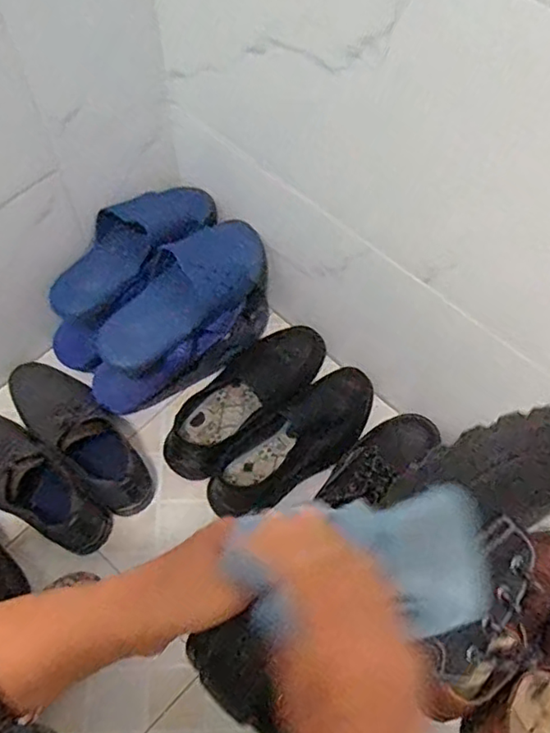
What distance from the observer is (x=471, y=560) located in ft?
1.093

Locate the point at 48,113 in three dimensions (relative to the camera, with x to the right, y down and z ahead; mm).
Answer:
(-248, -275, 701)

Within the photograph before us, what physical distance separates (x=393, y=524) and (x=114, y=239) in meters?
0.599

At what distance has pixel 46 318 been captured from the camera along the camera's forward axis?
2.887ft

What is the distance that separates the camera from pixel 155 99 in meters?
0.780

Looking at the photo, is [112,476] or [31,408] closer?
[112,476]

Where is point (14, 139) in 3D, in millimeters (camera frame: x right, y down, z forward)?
(-282, -243, 690)

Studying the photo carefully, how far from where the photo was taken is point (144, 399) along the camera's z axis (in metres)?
0.857

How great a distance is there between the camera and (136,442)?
0.860m

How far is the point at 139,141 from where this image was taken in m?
0.805

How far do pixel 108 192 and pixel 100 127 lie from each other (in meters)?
0.085

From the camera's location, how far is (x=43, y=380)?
0.935 m

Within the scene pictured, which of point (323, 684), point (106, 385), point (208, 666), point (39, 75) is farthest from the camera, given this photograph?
point (106, 385)

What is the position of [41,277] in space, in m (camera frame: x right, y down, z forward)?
(-0.309, -0.115, 0.828)

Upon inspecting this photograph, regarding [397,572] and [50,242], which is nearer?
[397,572]

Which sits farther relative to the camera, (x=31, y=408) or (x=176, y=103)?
(x=31, y=408)

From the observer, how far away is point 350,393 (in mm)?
853

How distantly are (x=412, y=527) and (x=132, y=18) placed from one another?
0.630 m

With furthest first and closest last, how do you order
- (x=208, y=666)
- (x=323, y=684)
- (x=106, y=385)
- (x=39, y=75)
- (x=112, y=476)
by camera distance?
(x=106, y=385) → (x=112, y=476) → (x=39, y=75) → (x=208, y=666) → (x=323, y=684)

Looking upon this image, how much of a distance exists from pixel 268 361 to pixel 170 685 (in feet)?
1.456

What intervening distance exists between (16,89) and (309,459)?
1.792ft

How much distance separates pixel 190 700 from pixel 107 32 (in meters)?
0.765

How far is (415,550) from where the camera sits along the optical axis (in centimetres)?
33.8
